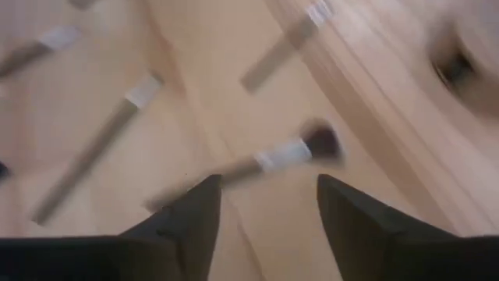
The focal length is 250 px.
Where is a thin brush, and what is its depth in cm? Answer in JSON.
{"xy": [141, 94], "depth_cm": 21.7}
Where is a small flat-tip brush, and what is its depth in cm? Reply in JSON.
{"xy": [317, 145], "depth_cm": 20.6}
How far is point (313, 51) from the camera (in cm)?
24.8
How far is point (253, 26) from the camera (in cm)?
25.7
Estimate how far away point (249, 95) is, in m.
0.223
